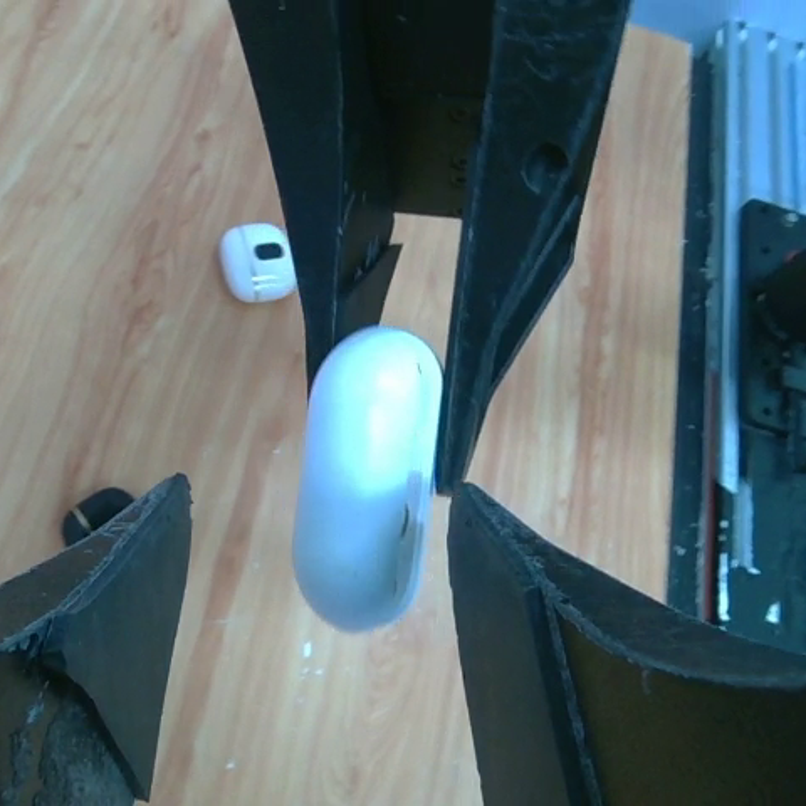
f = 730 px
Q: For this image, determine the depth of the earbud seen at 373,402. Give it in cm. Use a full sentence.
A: The earbud seen at 373,402 lies at roughly 14.7 cm from the camera.
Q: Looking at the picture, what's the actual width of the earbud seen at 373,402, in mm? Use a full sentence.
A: The earbud seen at 373,402 measures 29 mm across.
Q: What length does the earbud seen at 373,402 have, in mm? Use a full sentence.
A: The longest visible dimension of the earbud seen at 373,402 is 66 mm.
